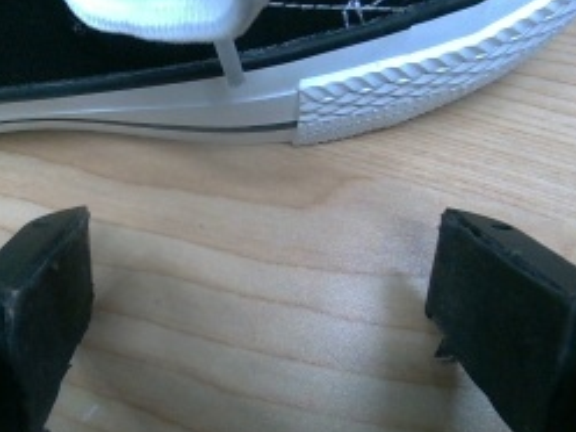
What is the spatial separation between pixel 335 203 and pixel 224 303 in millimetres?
36

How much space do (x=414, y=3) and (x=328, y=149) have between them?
0.127 feet

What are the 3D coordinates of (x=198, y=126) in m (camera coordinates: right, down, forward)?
(-0.020, -0.020, 0.110)

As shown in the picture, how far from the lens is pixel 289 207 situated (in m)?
0.12

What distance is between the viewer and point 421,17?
10.1 cm

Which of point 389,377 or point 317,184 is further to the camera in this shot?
point 317,184

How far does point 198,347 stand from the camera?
0.10 meters

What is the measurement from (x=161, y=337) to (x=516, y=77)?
11.7 centimetres

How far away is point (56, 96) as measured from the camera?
91mm

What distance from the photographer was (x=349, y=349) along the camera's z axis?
103 mm

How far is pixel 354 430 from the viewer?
0.10 m

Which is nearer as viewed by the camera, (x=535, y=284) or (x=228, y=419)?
(x=535, y=284)

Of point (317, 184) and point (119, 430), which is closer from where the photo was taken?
point (119, 430)

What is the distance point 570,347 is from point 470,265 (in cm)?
2.0

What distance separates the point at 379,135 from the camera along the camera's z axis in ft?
0.43

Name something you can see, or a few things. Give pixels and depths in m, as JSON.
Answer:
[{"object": "black-and-white sneaker", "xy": [68, 47], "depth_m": 0.084}]

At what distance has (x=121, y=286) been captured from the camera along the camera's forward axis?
0.10m

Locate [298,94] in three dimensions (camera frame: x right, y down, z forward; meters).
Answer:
(0.002, -0.025, 0.104)
